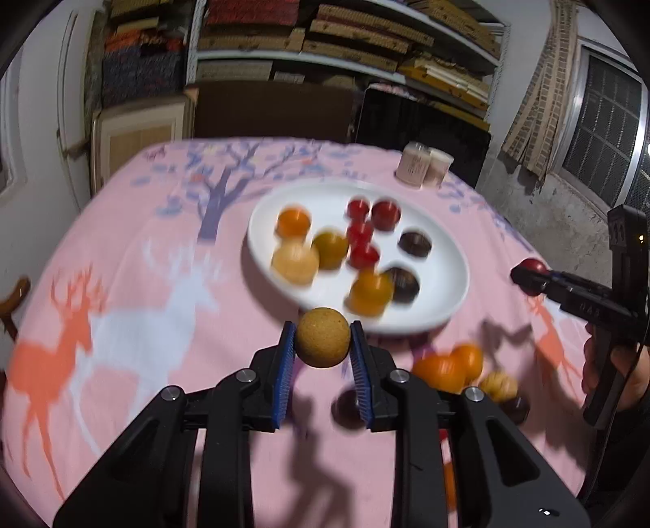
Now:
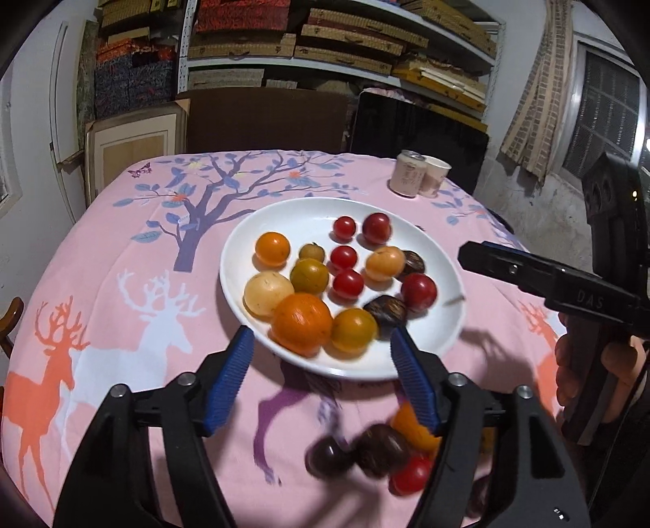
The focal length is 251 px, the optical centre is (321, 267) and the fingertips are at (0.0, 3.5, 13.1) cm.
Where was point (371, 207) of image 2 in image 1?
[381, 193]
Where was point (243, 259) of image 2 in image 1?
[266, 231]
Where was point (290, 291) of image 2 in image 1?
[315, 261]
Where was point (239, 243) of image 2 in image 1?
[262, 217]
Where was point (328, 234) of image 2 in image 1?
[343, 214]
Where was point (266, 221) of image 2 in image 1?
[286, 200]
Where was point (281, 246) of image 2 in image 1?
[303, 220]
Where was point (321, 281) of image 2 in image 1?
[340, 252]
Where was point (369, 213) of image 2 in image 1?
[379, 197]
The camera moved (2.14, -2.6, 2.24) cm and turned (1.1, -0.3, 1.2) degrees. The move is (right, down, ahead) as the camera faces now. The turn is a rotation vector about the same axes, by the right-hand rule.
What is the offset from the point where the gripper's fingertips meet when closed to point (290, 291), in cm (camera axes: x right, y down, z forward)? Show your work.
Match in image 1: (315, 261)
Lens distortion: small
Without the rotation = (315, 261) rotated by (-1.1, 0.3, -1.2) degrees = (316, 266)
Disparity in x = 316 - 290 = 26 px
Pixels from centre = 316 - 321 = -5 px
Depth = (focal length * move right - pixels from centre * move ahead) / disparity = (251 * 2.14 - (-5) * 2.24) / 26 = (537.14 - (-11.2)) / 26 = 548.34 / 26 = 21.1 cm
Right of the camera = (x - centre x) * depth / focal length = (290 - 321) * 21.1 / 251 = -2.6 cm
Down from the camera = (y - centre y) * depth / focal length = (291 - 267) * 21.1 / 251 = 2.0 cm
Offset = (right, down, depth) - fingertips = (-2.6, 2.0, 21.1) - (0.0, 3.5, 13.1) = (-2.6, -1.5, 8.0) cm
Between the fingers? no
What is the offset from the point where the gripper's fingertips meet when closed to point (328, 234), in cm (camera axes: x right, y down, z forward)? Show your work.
Match in image 1: (343, 214)
Lens distortion: too large to triangulate
Estimated depth ~ 32.2 cm
Right of the camera = (x - centre x) * depth / focal length = (328 - 321) * 32.2 / 251 = 0.9 cm
Down from the camera = (y - centre y) * depth / focal length = (234 - 267) * 32.2 / 251 = -4.2 cm
Offset = (right, down, depth) - fingertips = (0.9, -4.2, 32.2) - (0.0, 3.5, 13.1) = (0.9, -7.7, 19.1) cm
Between the fingers? no
